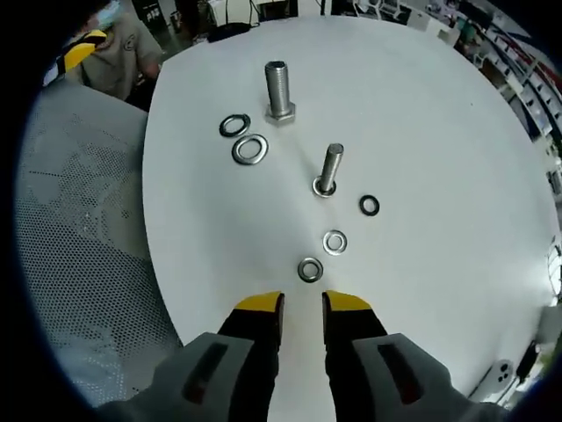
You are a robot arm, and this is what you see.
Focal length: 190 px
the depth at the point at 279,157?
Approximately 16.4 cm
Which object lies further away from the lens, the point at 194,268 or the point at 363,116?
The point at 363,116
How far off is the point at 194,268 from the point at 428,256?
Approximately 20.9 cm
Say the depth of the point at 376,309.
Approximately 12.5 cm
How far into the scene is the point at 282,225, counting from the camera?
Approximately 14.6 cm
